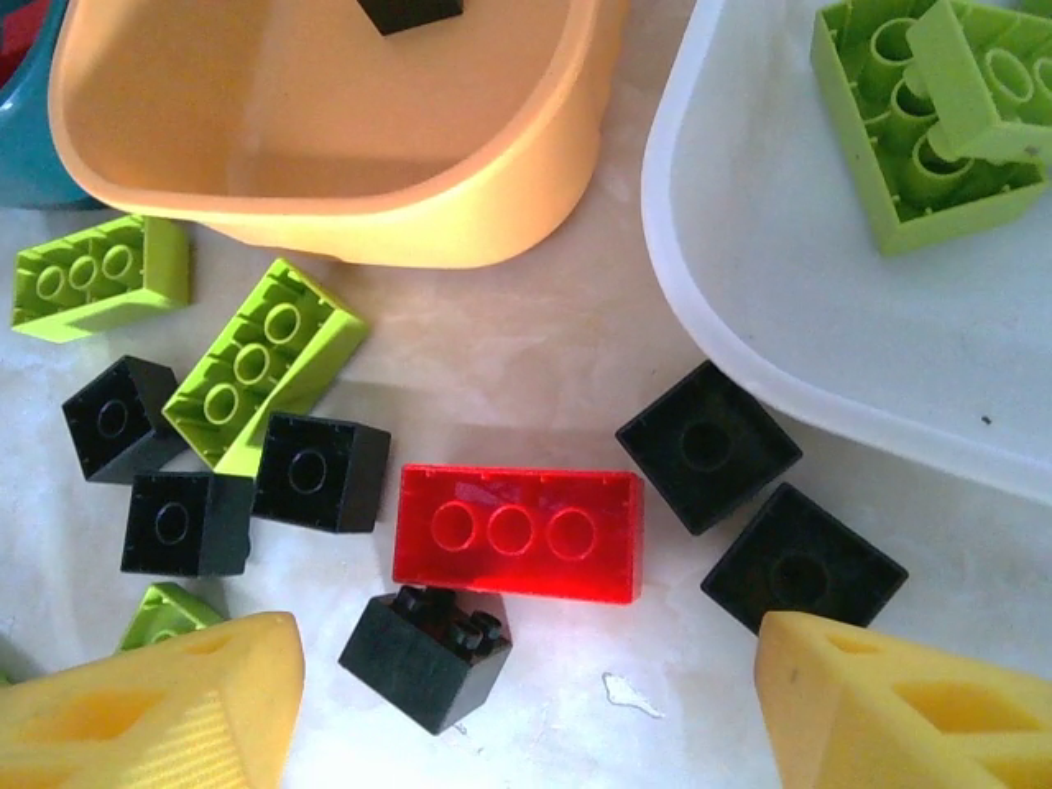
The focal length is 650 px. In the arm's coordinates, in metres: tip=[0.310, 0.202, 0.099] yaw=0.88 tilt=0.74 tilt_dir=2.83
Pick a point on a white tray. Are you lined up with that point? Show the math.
White tray: at (914, 354)
Where the gripper would land if lowered straight down: (617, 608)
Offset right in the image ≈ 0.075 m
Offset up in the image ≈ 0.061 m
Image right, in the arm's axes = (cos(yaw), sin(yaw)) = (cos(0.88), sin(0.88)) = (0.637, 0.771)
Image up, in the arm's axes = (-sin(yaw), cos(yaw)) = (-0.771, 0.637)
Move = offset right * image right + offset up * image up = 0.075 * (0.637, 0.771) + 0.061 * (-0.771, 0.637) = (0.001, 0.097) m
New position = tip + move = (0.310, 0.202) + (0.001, 0.097) = (0.311, 0.299) m
Distance to move = sqrt(0.001^2 + 0.097^2) = 0.097 m
Lined up (within 0.02 m)? 0.097 >= 0.02, so no
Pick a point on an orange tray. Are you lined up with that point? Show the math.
Orange tray: at (433, 147)
Where the gripper would land if lowered straight down: (617, 608)
Offset right in the image ≈ -0.059 m
Offset up in the image ≈ 0.147 m
Image right, in the arm's axes = (cos(yaw), sin(yaw)) = (cos(0.88), sin(0.88)) = (0.637, 0.771)
Image up, in the arm's axes = (-sin(yaw), cos(yaw)) = (-0.771, 0.637)
Move = offset right * image right + offset up * image up = -0.059 * (0.637, 0.771) + 0.147 * (-0.771, 0.637) = (-0.151, 0.048) m
New position = tip + move = (0.310, 0.202) + (-0.151, 0.048) = (0.159, 0.250) m
Distance to move = sqrt((-0.151)^2 + 0.048^2) = 0.158 m
Lined up (within 0.02 m)? 0.158 >= 0.02, so no
